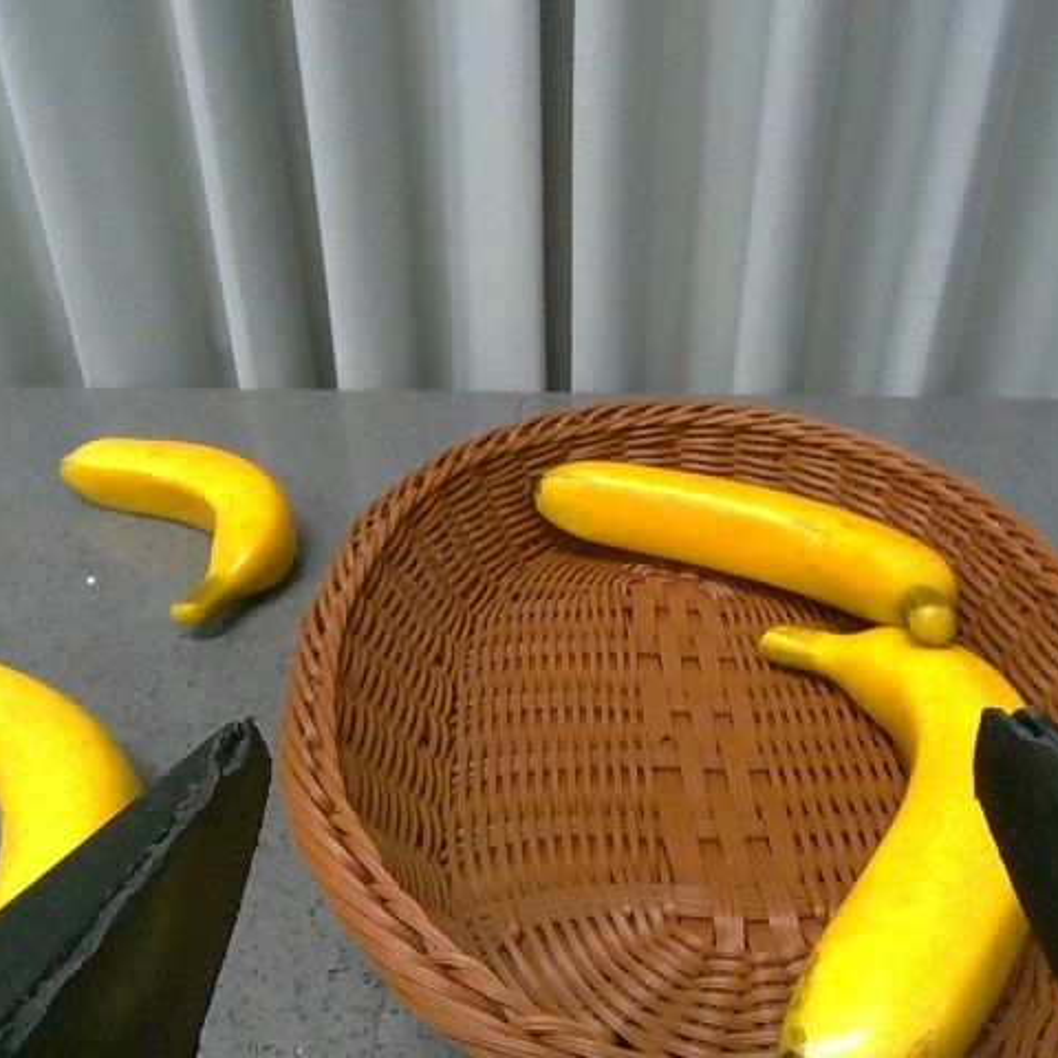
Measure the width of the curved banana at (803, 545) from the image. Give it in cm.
3.9 cm.
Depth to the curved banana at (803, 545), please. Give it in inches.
14.0 in.
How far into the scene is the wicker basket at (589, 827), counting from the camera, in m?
0.279 m.
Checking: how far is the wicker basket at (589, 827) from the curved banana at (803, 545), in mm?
150 mm.
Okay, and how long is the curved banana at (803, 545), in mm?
178 mm.
